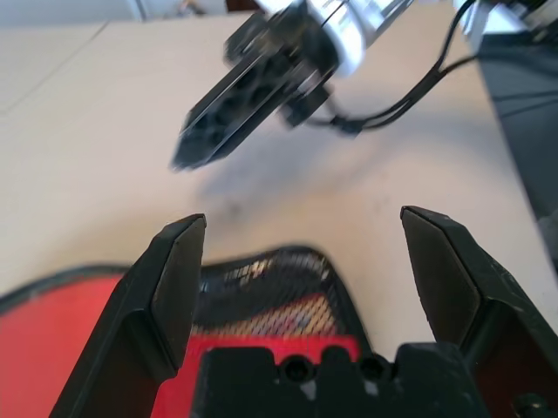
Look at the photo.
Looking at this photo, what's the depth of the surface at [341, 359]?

6.2 cm

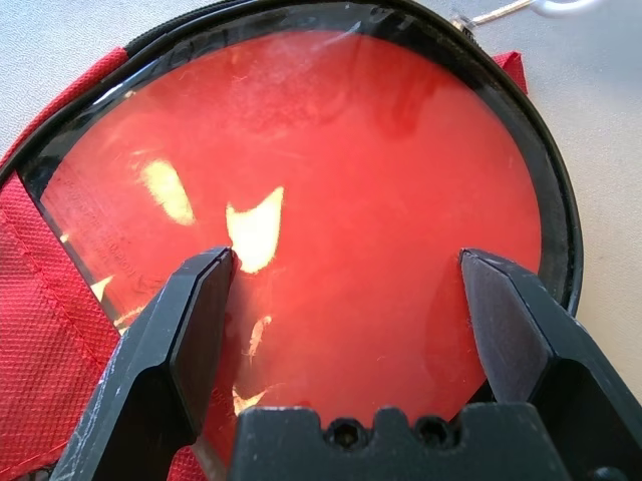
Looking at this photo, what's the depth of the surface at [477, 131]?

13.7 cm

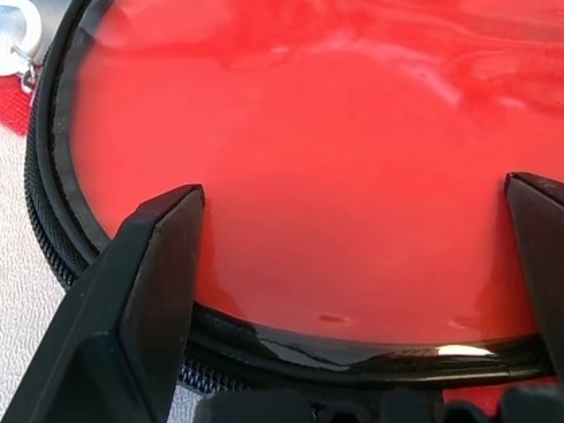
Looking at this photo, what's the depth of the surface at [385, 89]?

13.9 cm

